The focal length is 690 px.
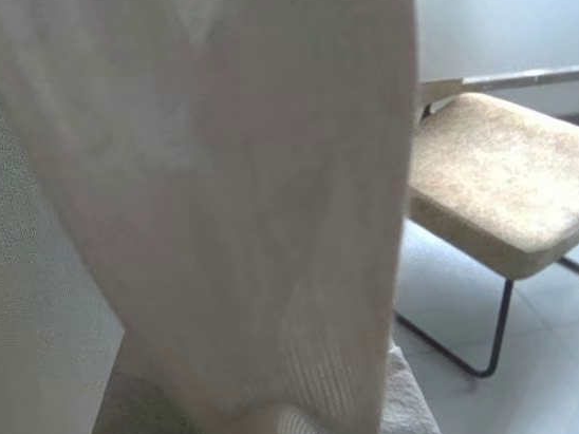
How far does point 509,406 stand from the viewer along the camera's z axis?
5.833ft

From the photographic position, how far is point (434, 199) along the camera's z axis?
5.624 feet

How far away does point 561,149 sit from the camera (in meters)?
1.937

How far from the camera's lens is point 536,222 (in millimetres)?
1677

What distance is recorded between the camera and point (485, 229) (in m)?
1.635

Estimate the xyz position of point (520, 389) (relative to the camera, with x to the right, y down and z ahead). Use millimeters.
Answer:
(548, 418, 1815)

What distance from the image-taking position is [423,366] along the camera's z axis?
1.814m

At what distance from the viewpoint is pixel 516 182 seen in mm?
1817

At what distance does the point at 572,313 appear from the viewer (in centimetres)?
203.3

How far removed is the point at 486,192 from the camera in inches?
69.21
